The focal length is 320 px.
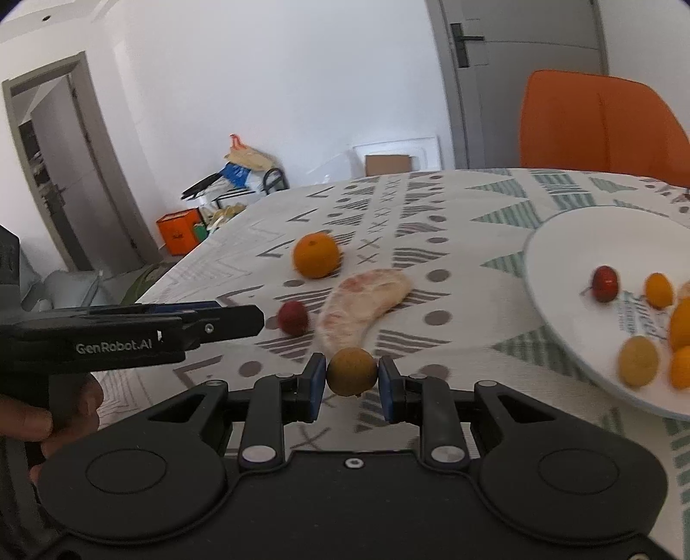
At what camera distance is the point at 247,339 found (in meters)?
0.240

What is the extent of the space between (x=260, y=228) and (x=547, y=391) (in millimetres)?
385

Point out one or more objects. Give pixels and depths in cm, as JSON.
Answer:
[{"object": "white plate", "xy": [561, 241], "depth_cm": 20.1}, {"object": "small yellow-brown round fruit", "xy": [352, 371], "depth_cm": 12.3}, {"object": "peeled pale pomelo segment", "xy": [362, 306], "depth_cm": 21.6}]

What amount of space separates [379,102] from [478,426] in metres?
1.679

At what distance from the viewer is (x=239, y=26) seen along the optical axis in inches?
51.14

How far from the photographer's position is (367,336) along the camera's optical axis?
21.4cm

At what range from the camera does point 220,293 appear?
0.298 metres

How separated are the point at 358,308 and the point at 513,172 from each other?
0.336 metres

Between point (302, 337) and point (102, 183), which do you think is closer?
point (302, 337)

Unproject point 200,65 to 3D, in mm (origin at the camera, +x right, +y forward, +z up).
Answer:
(-964, 1493, 1377)

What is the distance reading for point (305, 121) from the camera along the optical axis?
1606mm

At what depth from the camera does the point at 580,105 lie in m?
0.485

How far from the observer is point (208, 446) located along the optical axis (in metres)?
0.055

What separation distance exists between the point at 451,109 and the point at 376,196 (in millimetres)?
1277

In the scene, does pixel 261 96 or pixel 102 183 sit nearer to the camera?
pixel 261 96

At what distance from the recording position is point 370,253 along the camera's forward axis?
29.0cm

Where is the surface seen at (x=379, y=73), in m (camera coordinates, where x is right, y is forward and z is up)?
(0.125, 1.347, 1.058)

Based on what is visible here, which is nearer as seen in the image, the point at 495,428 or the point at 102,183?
the point at 495,428
